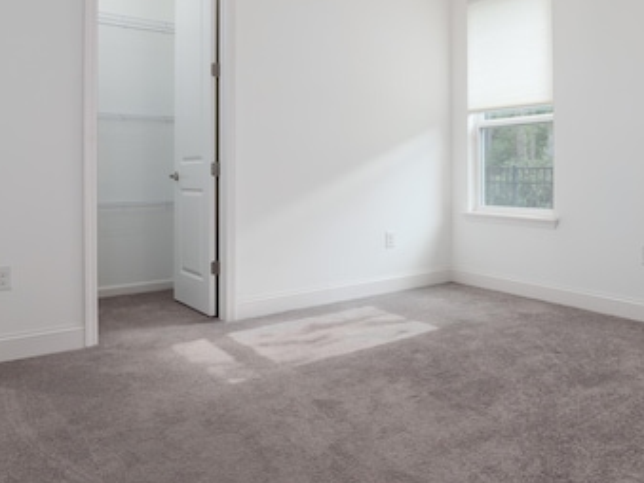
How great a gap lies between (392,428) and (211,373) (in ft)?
3.48

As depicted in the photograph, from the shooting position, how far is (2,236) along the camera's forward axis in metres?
3.24

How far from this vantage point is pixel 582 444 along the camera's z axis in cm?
196

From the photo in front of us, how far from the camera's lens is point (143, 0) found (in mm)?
4931

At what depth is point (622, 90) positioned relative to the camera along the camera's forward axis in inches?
133

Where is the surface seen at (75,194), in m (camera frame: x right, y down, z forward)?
(-1.26, -0.26, 3.37)

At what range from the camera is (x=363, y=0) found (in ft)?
13.9

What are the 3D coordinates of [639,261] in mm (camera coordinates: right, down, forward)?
(1975, 138, 3390)

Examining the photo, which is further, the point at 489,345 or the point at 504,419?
the point at 489,345

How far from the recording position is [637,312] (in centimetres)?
342

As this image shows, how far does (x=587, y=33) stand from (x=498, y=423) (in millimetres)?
2699

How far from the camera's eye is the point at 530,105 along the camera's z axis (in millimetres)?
4067

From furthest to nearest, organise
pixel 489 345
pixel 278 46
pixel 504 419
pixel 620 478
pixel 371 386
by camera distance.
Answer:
1. pixel 278 46
2. pixel 489 345
3. pixel 371 386
4. pixel 504 419
5. pixel 620 478

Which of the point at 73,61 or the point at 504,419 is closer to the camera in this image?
the point at 504,419

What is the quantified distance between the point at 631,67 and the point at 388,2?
76.1 inches

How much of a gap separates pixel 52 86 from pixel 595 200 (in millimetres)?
3234

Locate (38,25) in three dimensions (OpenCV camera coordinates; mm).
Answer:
(-1404, -1109, 3196)

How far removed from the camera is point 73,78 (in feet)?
10.8

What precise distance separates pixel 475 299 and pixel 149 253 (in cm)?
267

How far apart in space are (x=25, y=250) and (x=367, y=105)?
2334 mm

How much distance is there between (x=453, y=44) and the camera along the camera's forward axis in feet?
15.4

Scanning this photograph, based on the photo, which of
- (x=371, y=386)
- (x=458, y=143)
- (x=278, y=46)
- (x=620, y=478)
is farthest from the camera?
(x=458, y=143)

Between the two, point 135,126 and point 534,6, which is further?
point 135,126
